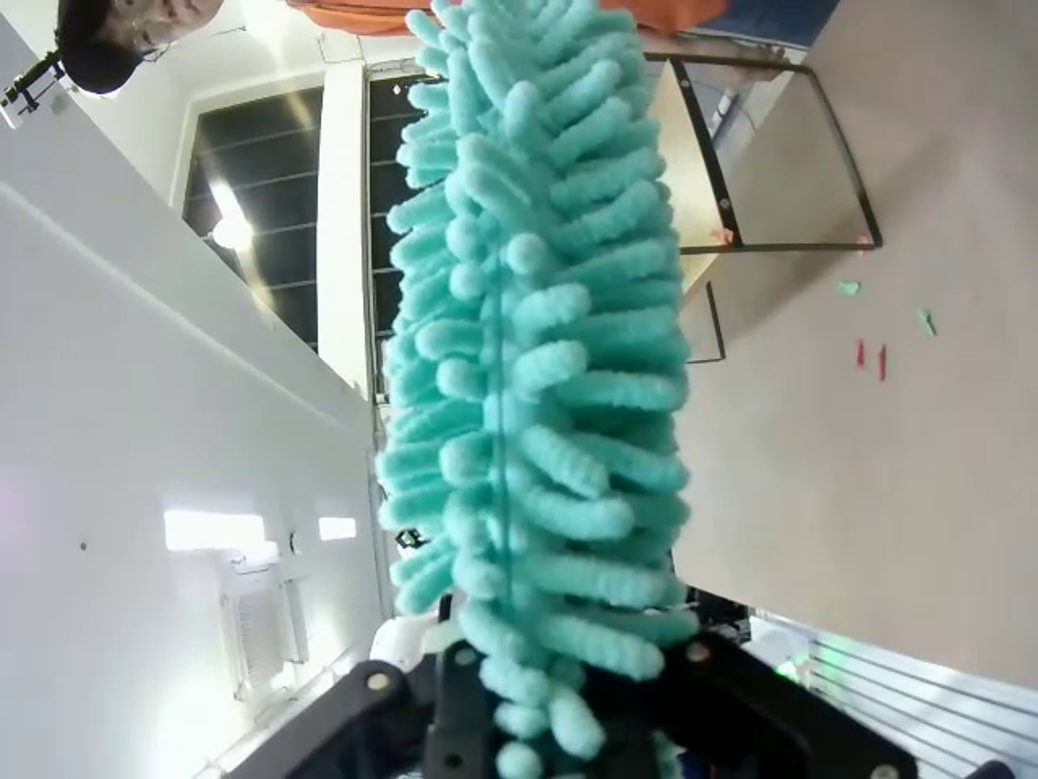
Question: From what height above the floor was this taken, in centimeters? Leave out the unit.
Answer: 36.3

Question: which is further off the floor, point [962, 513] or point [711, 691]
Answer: point [711, 691]

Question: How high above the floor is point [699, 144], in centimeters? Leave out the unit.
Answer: 16.0

